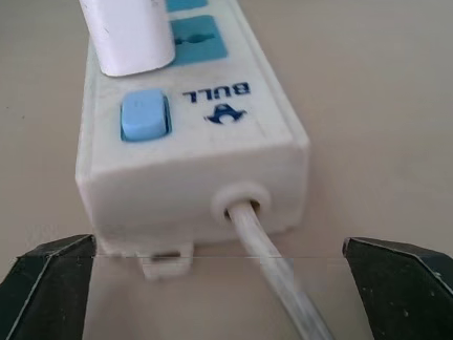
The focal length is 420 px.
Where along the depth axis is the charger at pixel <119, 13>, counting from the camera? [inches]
4.7in
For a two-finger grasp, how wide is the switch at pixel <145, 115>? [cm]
1.3cm
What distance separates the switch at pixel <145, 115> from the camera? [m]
0.108m
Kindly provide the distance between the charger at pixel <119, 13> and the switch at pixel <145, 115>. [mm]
35mm
